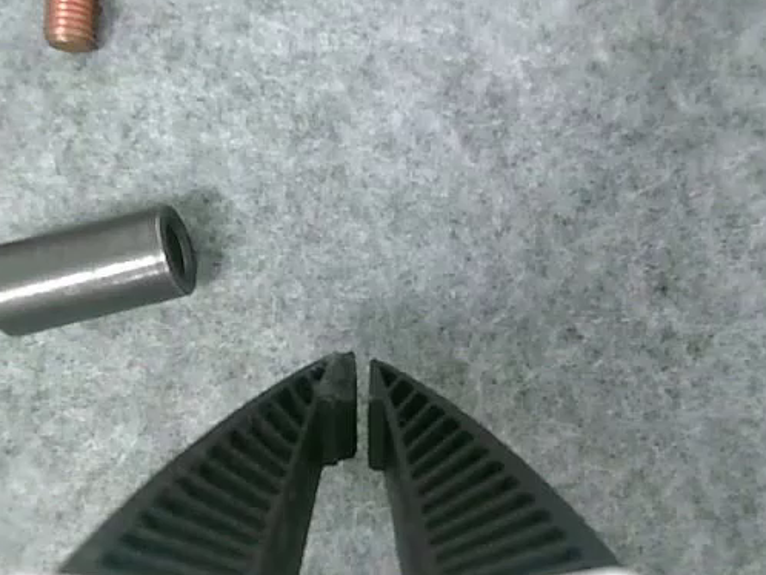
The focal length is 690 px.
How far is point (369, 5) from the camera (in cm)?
14.4
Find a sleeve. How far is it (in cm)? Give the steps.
Position in the image: (88, 268)
Opposite edges: (74, 226), (96, 317)
Span in the image = √((96 - 74)² + (317 - 226)²) = 94 px
Actual span ≈ 1.7 cm
Distance = focal length × actual span / span in the image = 690 × 1.7 / 94 = 12.5 cm
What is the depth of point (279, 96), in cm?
14.3
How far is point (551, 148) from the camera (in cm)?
14.1
